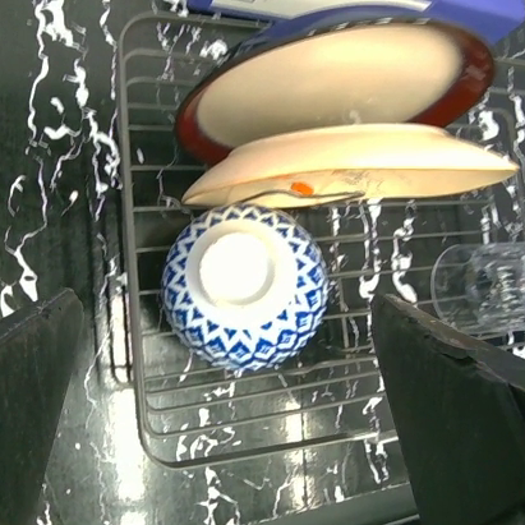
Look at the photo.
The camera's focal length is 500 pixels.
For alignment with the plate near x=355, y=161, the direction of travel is right.
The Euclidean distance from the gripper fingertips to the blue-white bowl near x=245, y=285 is 15 cm.
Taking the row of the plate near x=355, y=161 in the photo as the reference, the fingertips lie below it.
